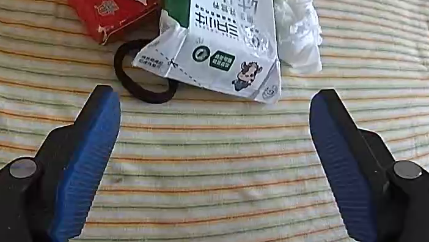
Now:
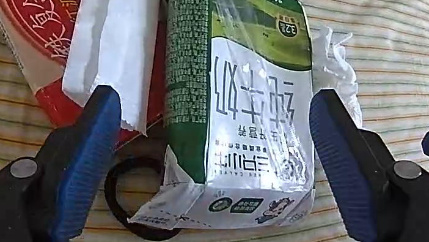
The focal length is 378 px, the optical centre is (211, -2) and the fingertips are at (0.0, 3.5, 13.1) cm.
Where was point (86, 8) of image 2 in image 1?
out of view
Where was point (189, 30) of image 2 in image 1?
out of view
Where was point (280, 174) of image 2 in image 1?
[247, 42]
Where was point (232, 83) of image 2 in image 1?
out of view
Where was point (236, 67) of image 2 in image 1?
out of view
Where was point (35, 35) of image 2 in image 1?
out of view
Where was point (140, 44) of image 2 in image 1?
out of view
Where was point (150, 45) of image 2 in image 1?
out of view
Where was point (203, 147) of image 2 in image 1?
[186, 5]
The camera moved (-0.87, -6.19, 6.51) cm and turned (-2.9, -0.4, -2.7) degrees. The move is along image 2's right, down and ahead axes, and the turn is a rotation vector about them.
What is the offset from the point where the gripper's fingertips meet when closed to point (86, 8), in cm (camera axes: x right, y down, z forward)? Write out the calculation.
Same point in image 1: out of view, so can't triangulate
Depth ≈ 14.3 cm
Right of the camera ≈ -4.9 cm
Down from the camera ≈ 0.4 cm
From the fingertips = (right, down, depth) - fingertips = (-4.9, 0.4, 14.3) - (0.0, 3.5, 13.1) = (-4.9, -3.1, 1.2) cm
If I closed now, would that point be between the fingertips? no
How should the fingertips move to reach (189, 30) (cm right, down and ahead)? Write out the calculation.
Same point in image 1: out of view, so can't triangulate
Depth ≈ 15.7 cm
Right of the camera = (x - centre x) · depth / focal length = (189 - 211) · 15.7 / 378 = -0.9 cm
Down from the camera = (y - centre y) · depth / focal length = (30 - (-2)) · 15.7 / 378 = 1.3 cm
From the fingertips = (right, down, depth) - fingertips = (-0.9, 1.3, 15.7) - (0.0, 3.5, 13.1) = (-0.9, -2.2, 2.6) cm
If I closed now, would that point be between the fingertips? no
